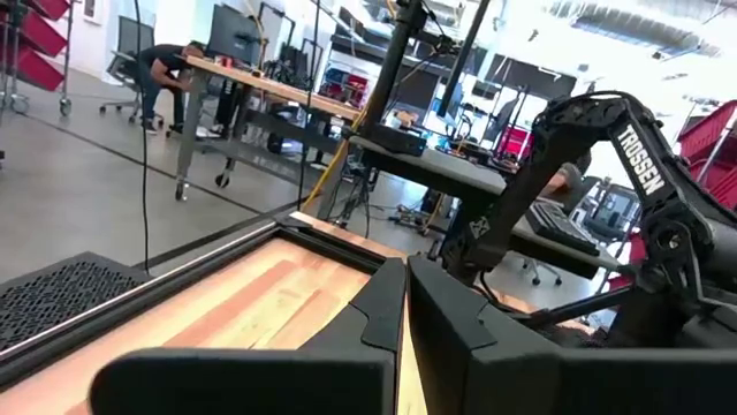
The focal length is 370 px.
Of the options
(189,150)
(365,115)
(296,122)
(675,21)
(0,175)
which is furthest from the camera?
(675,21)

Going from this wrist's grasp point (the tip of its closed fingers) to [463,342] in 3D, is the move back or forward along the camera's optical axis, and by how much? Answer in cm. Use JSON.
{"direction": "back", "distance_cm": 4.9}

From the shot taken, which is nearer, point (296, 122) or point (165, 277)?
point (165, 277)

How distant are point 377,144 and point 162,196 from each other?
7.545 feet

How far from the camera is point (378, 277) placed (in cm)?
8.9

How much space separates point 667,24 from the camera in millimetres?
3886

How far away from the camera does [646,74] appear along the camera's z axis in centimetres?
443.2

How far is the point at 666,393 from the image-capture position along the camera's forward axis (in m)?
0.035

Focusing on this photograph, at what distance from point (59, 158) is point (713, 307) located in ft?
11.777

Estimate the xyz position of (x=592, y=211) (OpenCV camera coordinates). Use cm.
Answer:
(273.5, 1.0, 458.8)

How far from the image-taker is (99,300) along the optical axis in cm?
74.3

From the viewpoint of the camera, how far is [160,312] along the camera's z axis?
0.444m

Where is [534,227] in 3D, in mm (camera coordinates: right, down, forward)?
(439, 46, 1000)

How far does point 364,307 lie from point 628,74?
5.655 metres

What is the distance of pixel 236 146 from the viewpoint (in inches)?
129.20

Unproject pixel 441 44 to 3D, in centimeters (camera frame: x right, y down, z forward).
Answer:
(22.3, -52.9, 118.2)

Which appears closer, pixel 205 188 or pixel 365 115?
pixel 365 115

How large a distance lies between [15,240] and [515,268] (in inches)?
144.25

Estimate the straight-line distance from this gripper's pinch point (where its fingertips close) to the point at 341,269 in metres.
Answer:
0.613

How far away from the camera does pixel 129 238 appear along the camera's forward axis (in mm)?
2077

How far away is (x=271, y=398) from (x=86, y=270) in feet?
3.285

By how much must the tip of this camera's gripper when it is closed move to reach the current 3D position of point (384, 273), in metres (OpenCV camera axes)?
(-0.007, -0.004, -0.017)

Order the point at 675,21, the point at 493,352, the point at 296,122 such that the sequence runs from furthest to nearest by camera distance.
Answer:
the point at 675,21 → the point at 296,122 → the point at 493,352

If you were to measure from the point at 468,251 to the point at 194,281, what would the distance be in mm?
446

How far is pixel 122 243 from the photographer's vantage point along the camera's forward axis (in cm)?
200.9

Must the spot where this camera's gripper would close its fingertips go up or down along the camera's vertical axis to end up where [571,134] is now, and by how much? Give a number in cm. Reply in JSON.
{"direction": "up", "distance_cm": 12.5}
